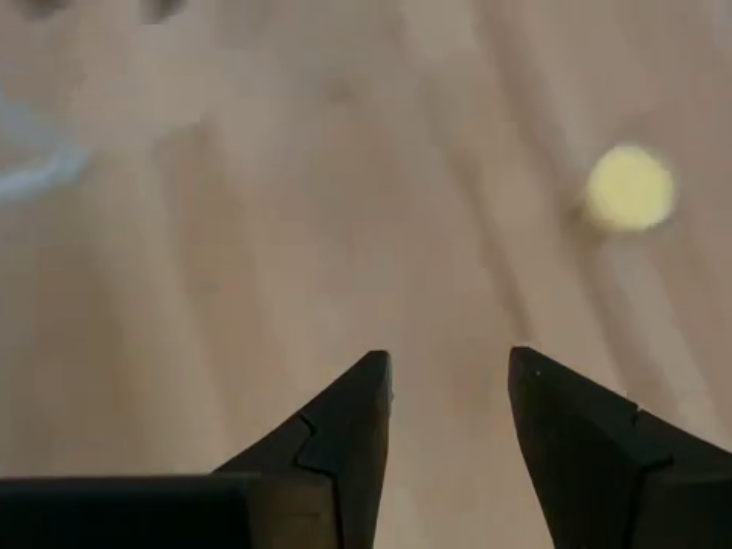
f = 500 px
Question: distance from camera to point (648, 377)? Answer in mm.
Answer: Approx. 280 mm.

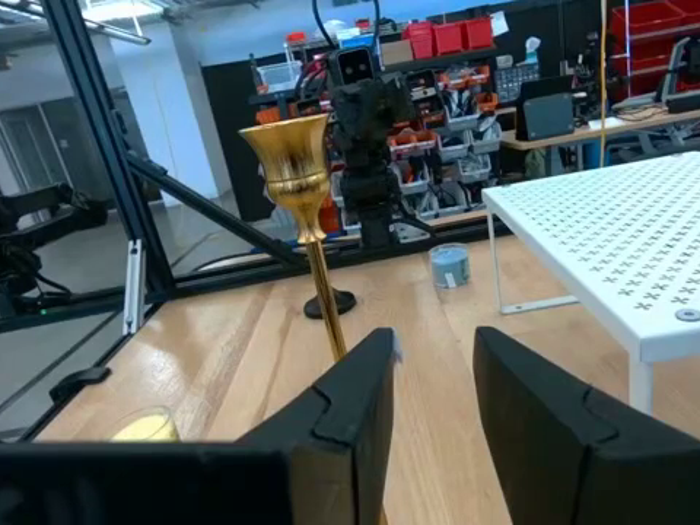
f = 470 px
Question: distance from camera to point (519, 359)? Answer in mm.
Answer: Approx. 83 mm.

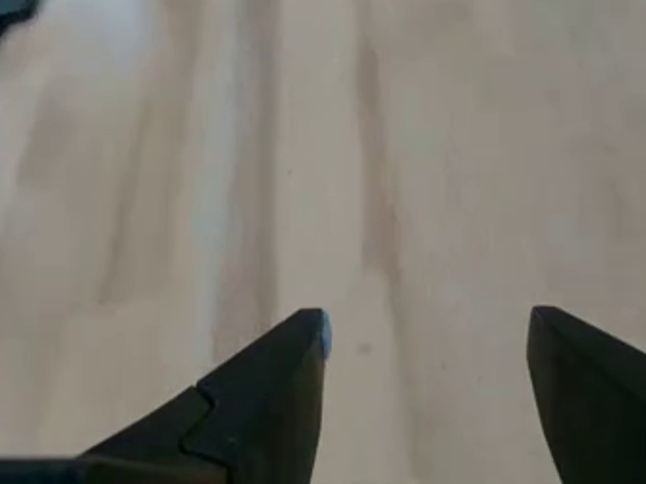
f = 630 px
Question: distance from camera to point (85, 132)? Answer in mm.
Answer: Approx. 328 mm.

